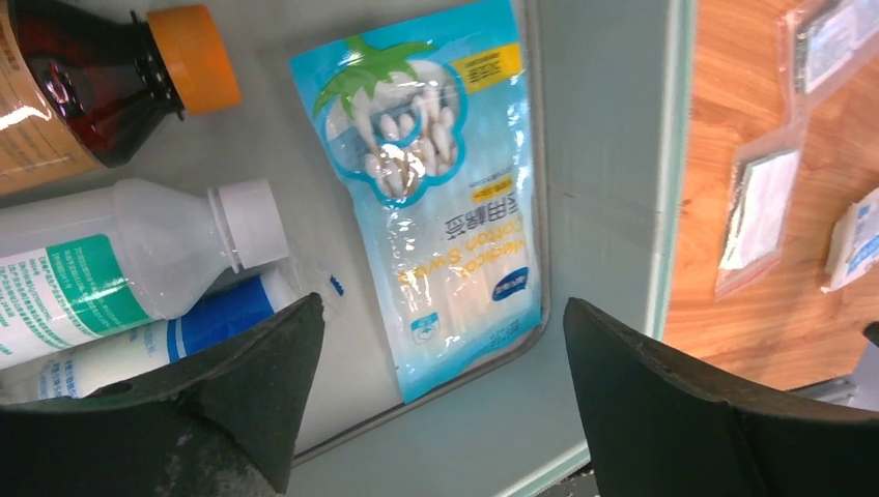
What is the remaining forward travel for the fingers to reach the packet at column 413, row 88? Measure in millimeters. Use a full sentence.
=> The forward distance from the fingertips along the gripper's axis to the packet at column 413, row 88 is 72 mm.
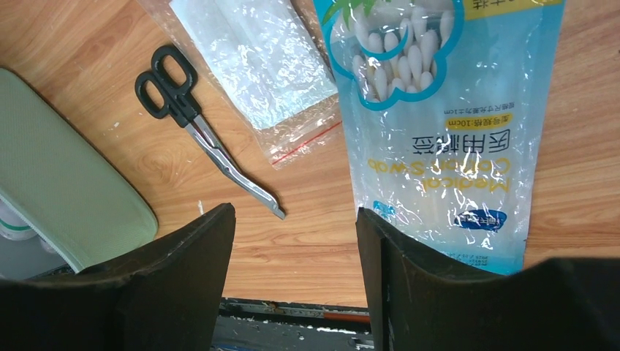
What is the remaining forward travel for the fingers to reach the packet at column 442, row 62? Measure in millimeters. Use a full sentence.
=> The forward distance from the fingertips along the gripper's axis to the packet at column 442, row 62 is 37 mm.
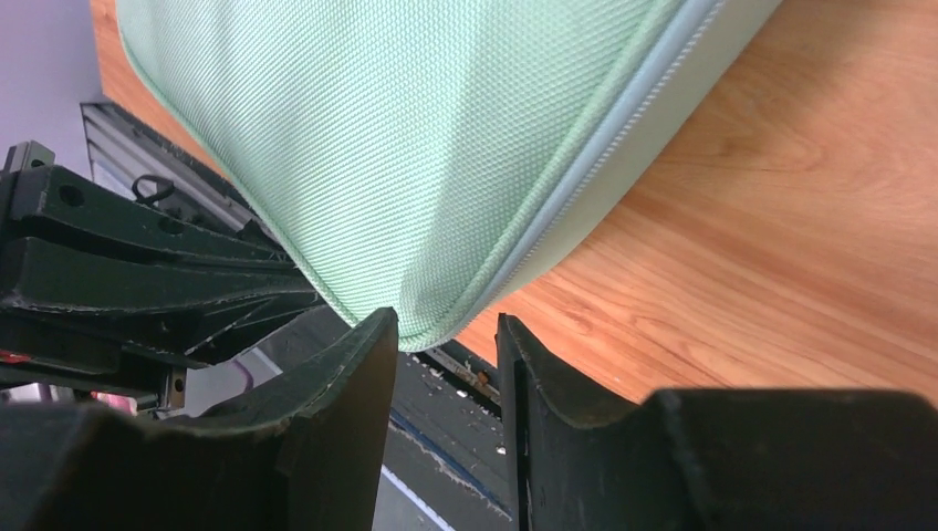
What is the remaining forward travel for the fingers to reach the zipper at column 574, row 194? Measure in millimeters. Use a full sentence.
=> The forward distance from the fingertips along the gripper's axis to the zipper at column 574, row 194 is 9 mm.
